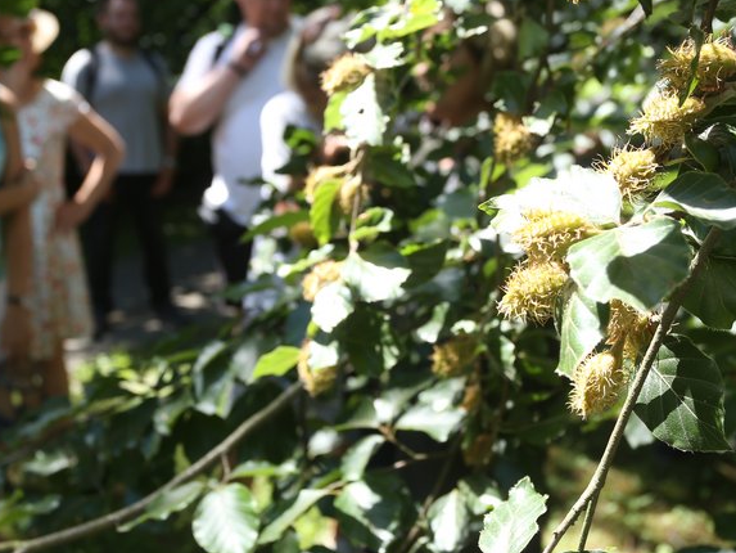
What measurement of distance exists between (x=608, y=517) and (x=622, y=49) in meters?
2.43

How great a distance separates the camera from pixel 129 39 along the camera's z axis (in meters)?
5.92

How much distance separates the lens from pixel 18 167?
323 cm

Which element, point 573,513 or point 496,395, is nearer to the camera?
point 573,513

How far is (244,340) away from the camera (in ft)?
5.54

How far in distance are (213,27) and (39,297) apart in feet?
28.1

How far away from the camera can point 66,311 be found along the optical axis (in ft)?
13.0

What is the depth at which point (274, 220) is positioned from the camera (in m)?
1.57

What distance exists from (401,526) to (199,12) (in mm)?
10266

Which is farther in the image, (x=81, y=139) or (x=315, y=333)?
(x=81, y=139)

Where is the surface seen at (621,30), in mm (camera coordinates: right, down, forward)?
(394, -383, 1611)

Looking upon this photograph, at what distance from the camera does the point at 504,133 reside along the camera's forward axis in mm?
1348

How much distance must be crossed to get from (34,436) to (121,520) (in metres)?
0.63

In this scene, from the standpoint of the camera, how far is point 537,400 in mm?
1536

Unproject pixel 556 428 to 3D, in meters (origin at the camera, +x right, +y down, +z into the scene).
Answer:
(0.26, 0.21, 1.42)

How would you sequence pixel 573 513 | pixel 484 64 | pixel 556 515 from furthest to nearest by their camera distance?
pixel 556 515
pixel 484 64
pixel 573 513

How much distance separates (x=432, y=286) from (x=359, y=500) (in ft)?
0.97

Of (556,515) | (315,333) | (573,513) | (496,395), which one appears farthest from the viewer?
(556,515)

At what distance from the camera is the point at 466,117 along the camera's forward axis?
2.53 m

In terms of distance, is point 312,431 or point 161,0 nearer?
point 312,431

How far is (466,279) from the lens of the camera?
4.75 feet

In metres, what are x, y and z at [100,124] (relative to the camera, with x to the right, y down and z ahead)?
(-1.07, -0.61, 4.16)

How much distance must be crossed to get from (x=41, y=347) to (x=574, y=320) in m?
3.23
